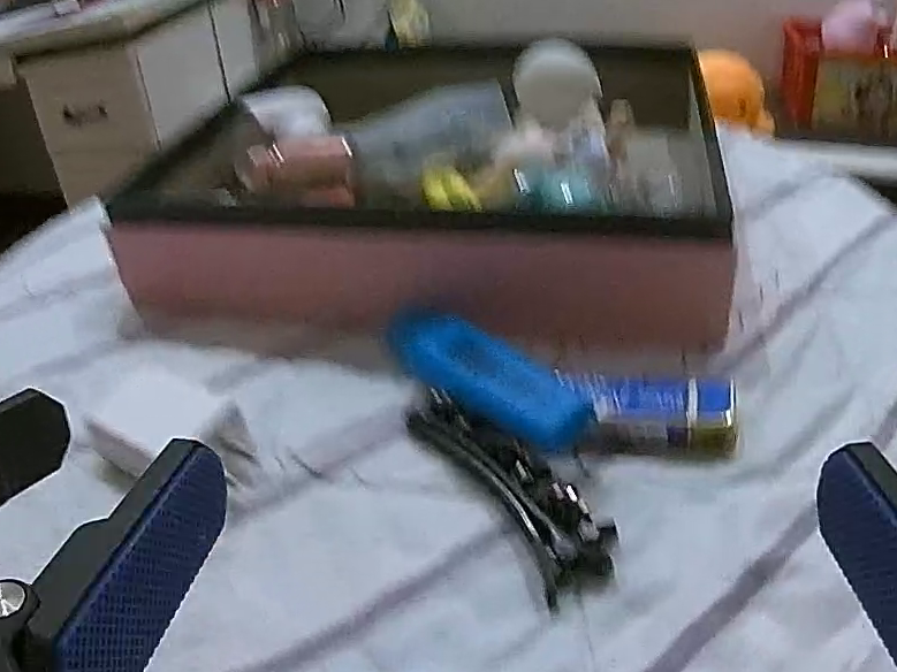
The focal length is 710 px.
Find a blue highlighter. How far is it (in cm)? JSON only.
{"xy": [502, 386], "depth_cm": 22.3}
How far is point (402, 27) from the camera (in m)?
1.32
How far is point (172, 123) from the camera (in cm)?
115.7
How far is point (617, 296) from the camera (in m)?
0.27
